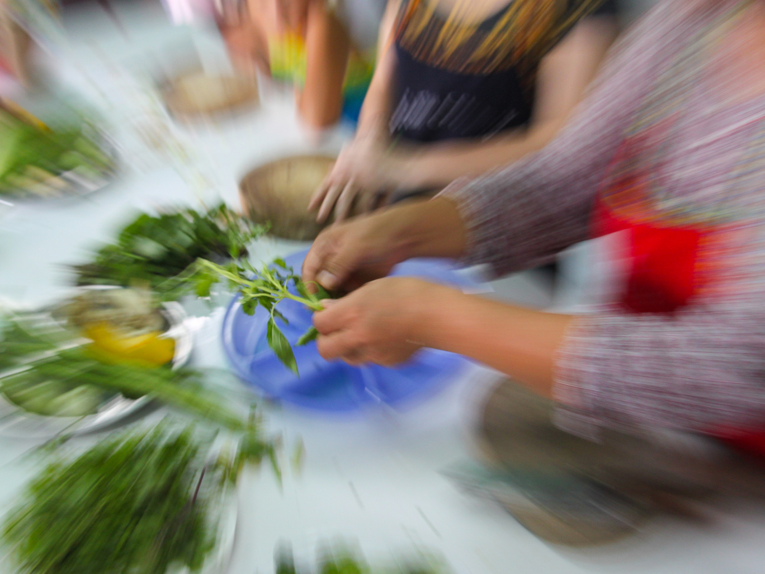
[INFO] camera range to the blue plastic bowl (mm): 535
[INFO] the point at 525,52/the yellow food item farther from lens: point at 525,52
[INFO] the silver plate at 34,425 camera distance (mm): 456
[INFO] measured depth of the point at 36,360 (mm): 490
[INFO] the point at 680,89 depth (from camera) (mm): 503
